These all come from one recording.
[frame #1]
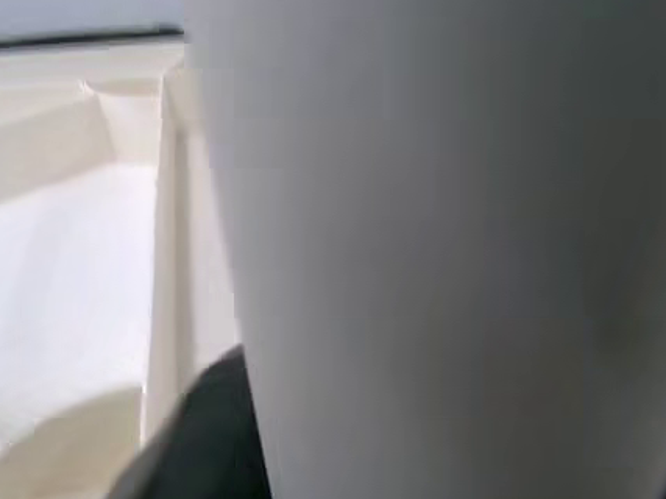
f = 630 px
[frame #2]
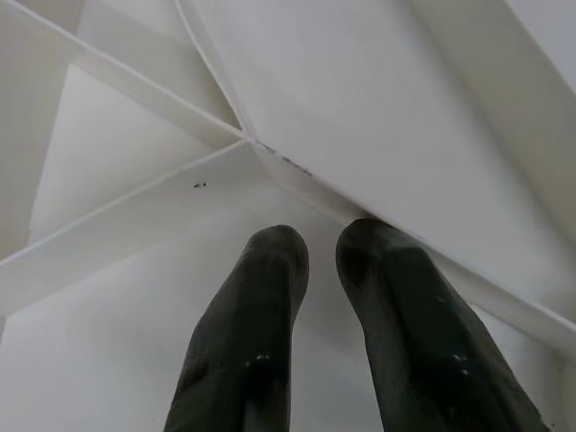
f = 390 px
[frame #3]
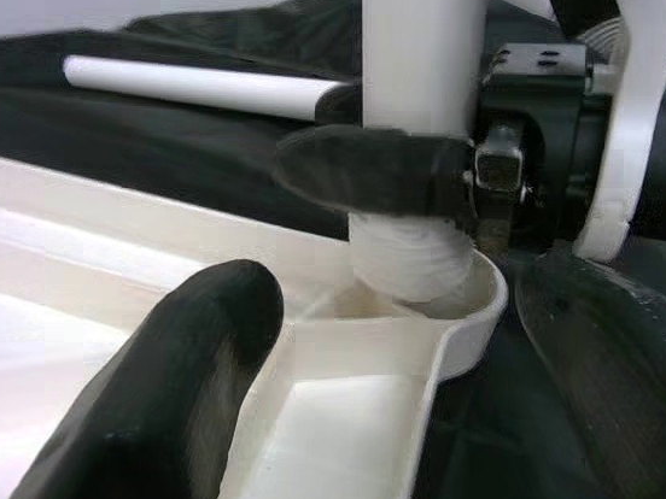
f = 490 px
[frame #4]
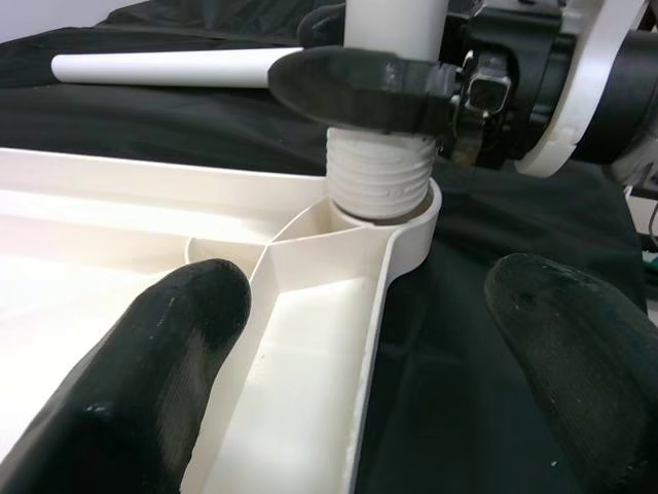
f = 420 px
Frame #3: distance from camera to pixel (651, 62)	11.1 centimetres
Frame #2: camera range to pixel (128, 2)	15.5 centimetres
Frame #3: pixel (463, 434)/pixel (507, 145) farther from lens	Pixel (463, 434)
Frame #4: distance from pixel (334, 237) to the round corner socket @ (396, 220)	3.1 centimetres
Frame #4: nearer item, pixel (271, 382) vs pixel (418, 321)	Pixel (271, 382)
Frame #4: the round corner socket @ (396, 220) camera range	19.6 centimetres
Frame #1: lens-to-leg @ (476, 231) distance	4.6 centimetres
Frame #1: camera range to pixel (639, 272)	4.6 centimetres
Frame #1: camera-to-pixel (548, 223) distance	4.4 centimetres
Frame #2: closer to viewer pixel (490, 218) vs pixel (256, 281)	Pixel (256, 281)
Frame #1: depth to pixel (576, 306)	4.7 centimetres
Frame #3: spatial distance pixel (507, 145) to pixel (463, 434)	12.3 centimetres
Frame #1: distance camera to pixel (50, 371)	24.5 centimetres
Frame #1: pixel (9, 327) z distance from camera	26.8 centimetres
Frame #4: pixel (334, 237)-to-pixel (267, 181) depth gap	3.3 centimetres
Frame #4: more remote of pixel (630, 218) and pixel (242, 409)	Pixel (630, 218)
